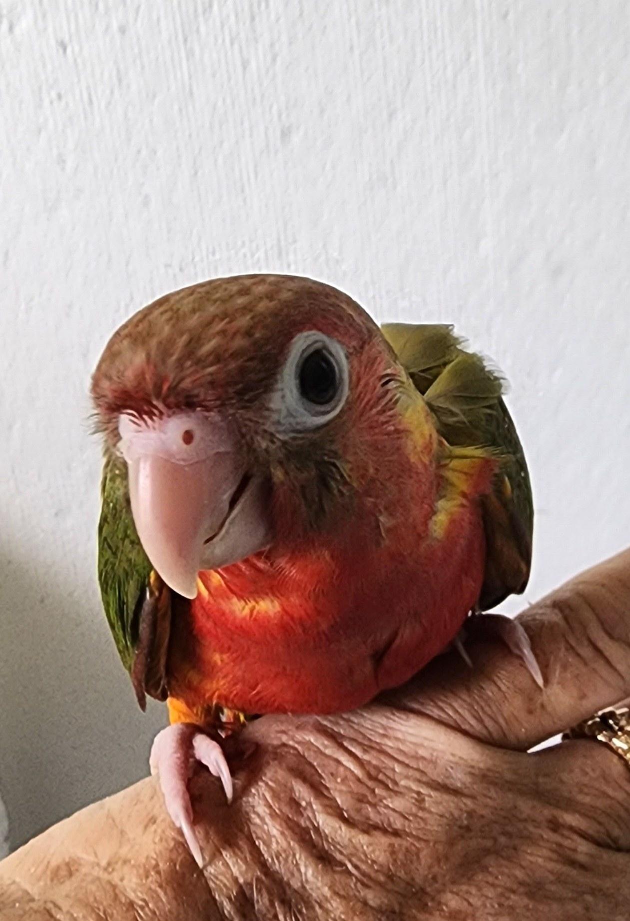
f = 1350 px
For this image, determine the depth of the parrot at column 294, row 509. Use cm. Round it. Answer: It's 17 cm away.
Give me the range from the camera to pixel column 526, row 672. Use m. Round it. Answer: I'd say 0.22 m.
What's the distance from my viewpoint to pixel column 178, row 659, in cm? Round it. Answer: About 21 cm.
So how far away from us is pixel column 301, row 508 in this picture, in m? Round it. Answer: Maybe 0.17 m.
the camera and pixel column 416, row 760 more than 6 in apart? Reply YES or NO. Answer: YES
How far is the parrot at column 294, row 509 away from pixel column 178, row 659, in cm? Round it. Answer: About 5 cm.
